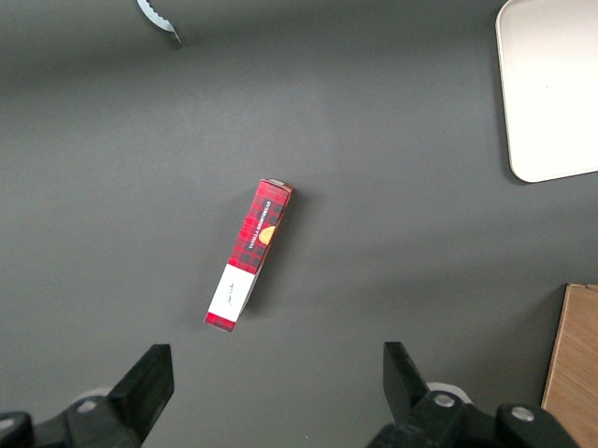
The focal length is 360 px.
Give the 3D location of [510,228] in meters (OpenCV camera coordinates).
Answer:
(0.317, -0.001, 0.547)

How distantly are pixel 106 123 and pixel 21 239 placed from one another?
233 millimetres

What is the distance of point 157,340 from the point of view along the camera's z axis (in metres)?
0.62

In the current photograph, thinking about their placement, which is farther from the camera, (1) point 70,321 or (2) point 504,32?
(1) point 70,321

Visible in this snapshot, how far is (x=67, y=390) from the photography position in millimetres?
625

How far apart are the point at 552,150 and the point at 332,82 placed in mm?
338

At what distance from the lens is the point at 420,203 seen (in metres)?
0.54

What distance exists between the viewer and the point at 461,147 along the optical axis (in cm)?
52.9

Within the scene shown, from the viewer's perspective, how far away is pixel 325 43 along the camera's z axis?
0.51m

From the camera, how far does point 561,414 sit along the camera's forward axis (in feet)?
1.88

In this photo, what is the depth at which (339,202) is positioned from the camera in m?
0.55

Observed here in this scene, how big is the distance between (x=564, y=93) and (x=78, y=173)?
728mm

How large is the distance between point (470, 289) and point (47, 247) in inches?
26.40

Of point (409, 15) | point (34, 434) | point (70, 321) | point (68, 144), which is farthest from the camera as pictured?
point (70, 321)

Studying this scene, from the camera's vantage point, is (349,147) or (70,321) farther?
(70,321)

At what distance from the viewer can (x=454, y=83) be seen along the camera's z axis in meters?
0.52

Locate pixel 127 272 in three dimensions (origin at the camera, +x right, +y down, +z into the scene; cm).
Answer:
(-27.7, 6.9, 57.4)

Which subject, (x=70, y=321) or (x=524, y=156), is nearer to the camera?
(x=524, y=156)

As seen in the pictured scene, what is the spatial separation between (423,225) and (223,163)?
31.6 centimetres

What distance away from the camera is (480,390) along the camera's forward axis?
0.60 metres

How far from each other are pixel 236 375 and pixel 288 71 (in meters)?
0.48

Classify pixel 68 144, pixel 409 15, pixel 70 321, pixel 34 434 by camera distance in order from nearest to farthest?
pixel 34 434 → pixel 409 15 → pixel 68 144 → pixel 70 321

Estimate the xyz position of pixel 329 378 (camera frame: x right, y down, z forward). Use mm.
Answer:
(46, 247, 596)
